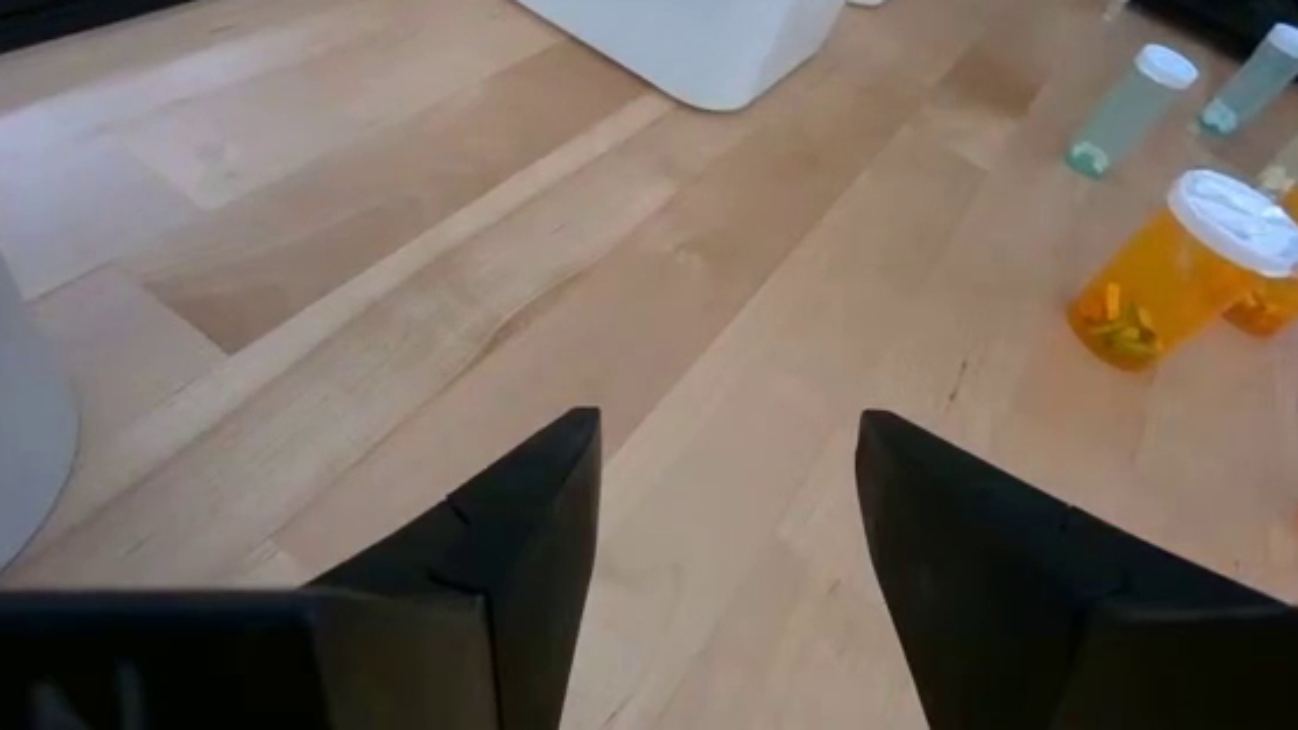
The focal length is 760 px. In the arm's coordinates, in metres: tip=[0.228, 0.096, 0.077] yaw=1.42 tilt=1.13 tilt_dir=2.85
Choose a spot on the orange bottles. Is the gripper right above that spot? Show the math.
Orange bottles: at (1180, 262)
Going straight down, the gripper lands at: (600, 653)
Offset right in the picture ≈ 0.185 m
Offset up in the picture ≈ 0.130 m
Picture right, in the arm's axes = (cos(yaw), sin(yaw)) = (cos(1.42), sin(1.42)) = (0.150, 0.989)
Picture up, in the arm's axes = (-sin(yaw), cos(yaw)) = (-0.989, 0.150)
Move = offset right * picture right + offset up * picture up = 0.185 * (0.150, 0.989) + 0.130 * (-0.989, 0.150) = (-0.101, 0.202) m
Goal = tip + move = (0.228, 0.096) + (-0.101, 0.202) = (0.127, 0.298) m
Distance to move = sqrt((-0.101)^2 + 0.202^2) = 0.226 m
Lined up (within 0.02 m)? 0.226 >= 0.02, so no
